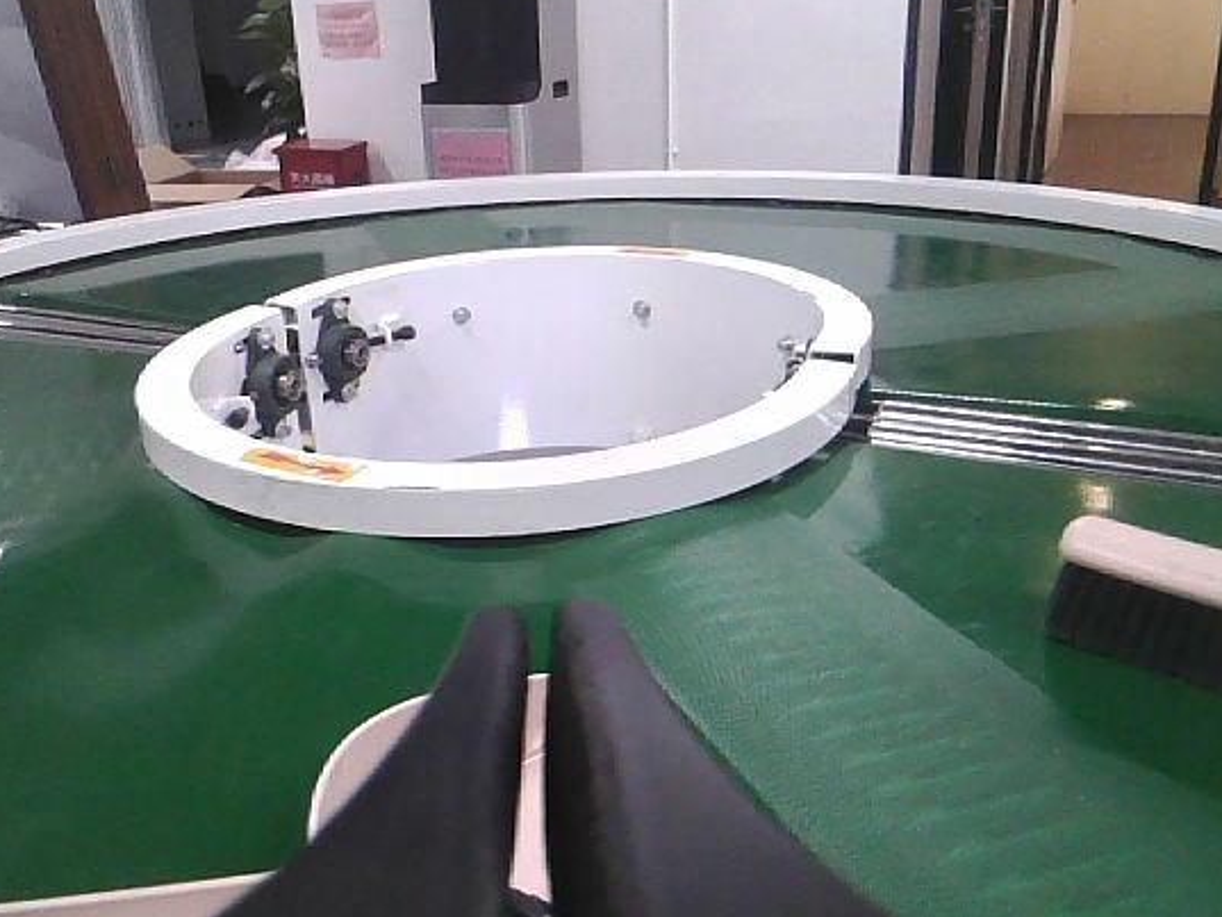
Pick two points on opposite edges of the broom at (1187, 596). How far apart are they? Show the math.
Physical size ≈ 6.1 cm
Opposite edges: (1167, 673), (1201, 543)
Size in the image = √((1201 - 1167)² + (673 - 543)²) = 134 px
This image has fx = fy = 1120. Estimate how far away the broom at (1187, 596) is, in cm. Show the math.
Distance from the camera = focal length × physical size / size in the image = 1120 × 6.1 / 134 = 51.0 cm
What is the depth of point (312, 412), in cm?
109.4
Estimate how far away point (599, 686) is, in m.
0.10
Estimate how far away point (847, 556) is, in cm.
63.0
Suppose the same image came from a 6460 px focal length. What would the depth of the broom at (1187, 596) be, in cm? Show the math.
Distance from the camera = focal length × physical size / size in the image = 6460 × 6.1 / 134 = 294.1 cm
